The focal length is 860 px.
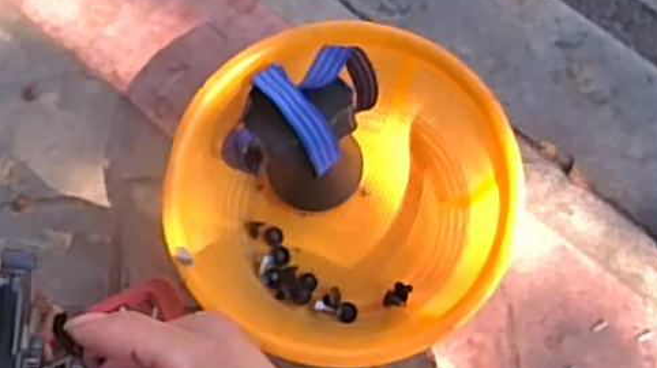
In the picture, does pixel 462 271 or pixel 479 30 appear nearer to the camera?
pixel 462 271

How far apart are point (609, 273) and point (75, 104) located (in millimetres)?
495

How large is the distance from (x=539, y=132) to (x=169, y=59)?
13.66 inches

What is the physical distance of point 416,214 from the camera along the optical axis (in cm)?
72.4

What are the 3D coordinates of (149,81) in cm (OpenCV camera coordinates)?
(-16.4, -9.4, 78.5)

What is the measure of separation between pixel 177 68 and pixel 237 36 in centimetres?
6.3

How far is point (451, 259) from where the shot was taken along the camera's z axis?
2.309ft

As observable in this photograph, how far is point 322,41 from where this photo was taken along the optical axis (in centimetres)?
67.9

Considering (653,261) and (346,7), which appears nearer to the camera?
(653,261)

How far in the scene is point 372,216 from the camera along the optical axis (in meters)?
0.723

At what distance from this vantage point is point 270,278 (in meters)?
0.707

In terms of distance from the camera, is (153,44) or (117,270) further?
(153,44)

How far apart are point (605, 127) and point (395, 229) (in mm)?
222

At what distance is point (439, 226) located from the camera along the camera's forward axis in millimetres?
719

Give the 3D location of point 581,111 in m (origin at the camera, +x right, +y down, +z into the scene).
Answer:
(0.232, -0.067, 0.782)

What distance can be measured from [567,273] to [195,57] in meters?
0.383

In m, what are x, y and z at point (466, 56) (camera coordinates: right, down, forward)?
(0.128, -0.118, 0.793)

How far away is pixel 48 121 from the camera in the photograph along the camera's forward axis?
30.70 inches

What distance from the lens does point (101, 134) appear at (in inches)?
30.54

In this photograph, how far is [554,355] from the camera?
27.58 inches
